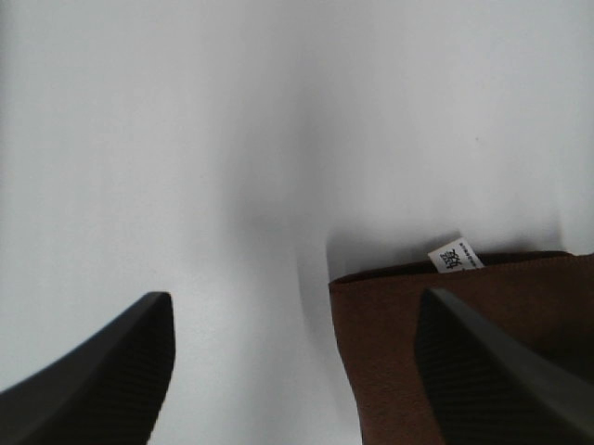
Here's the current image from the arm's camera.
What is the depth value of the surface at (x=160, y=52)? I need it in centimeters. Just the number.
29.1
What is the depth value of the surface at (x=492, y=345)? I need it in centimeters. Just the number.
8.9
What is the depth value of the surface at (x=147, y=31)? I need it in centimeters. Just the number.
29.1
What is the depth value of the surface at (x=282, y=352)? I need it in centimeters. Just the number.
29.1
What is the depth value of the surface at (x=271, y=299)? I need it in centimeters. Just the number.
29.2
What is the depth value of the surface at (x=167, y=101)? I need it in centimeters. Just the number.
29.1
